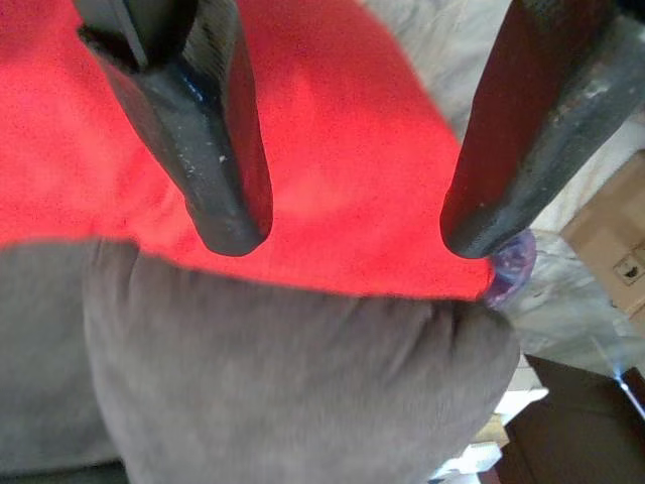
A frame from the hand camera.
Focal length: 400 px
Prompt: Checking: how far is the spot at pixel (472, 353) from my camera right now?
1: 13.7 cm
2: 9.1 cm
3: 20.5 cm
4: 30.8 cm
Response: 3

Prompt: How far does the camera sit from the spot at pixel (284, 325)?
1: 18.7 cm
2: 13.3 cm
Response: 1

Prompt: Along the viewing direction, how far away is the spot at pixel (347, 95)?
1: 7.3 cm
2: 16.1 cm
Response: 2

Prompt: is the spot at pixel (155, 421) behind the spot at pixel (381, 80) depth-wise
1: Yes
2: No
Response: 1

